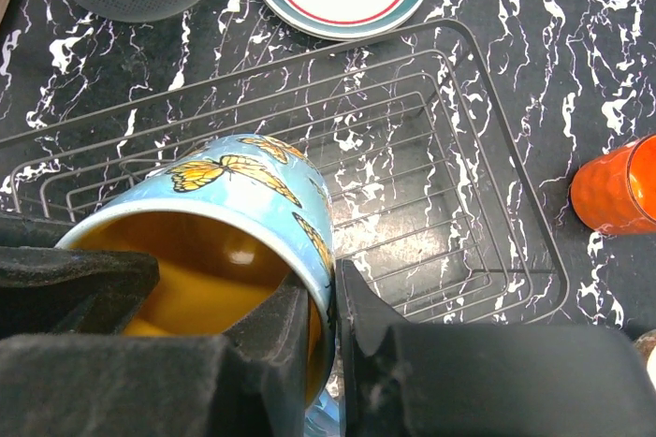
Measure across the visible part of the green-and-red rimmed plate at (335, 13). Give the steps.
True size ≈ 14.1 cm
Opposite edges: (277, 14), (412, 14)
Apparent size = 412 − 277 = 135 px
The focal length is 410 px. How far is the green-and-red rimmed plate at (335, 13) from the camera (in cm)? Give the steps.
Depth = focal length × true size ÷ apparent size = 410 × 14.1 ÷ 135 = 42.8 cm
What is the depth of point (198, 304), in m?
0.172
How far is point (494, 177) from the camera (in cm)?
43.3
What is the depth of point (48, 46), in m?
0.423
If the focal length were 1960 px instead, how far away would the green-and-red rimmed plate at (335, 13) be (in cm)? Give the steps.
Depth = focal length × true size ÷ apparent size = 1960 × 14.1 ÷ 135 = 204.7 cm
